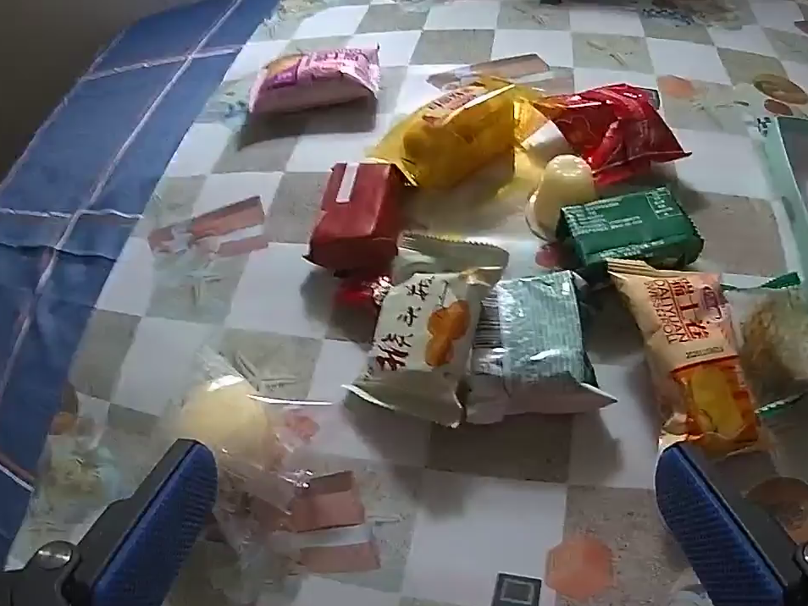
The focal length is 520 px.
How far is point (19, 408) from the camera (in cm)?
27.4
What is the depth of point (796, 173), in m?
0.285
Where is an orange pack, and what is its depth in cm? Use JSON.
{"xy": [690, 358], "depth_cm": 20.3}
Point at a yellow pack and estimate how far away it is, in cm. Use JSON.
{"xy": [457, 134], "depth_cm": 28.9}
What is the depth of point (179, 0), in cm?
55.5
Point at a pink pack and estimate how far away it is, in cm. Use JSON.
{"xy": [315, 79], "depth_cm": 35.0}
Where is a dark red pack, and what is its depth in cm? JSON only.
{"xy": [356, 216], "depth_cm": 27.9}
